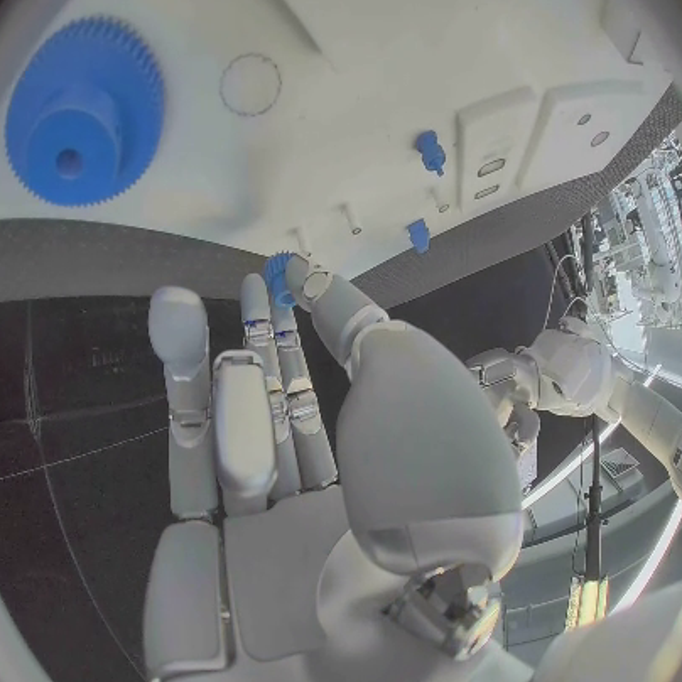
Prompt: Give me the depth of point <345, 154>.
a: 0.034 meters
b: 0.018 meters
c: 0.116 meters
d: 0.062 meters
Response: c

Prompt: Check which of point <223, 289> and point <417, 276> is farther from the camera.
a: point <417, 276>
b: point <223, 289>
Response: a

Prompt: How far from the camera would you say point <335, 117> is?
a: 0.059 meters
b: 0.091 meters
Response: b

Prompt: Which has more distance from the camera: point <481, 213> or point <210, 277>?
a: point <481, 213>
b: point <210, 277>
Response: a

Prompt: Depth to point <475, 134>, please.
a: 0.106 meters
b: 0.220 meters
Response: a

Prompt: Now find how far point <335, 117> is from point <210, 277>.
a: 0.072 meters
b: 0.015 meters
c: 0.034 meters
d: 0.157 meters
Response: d

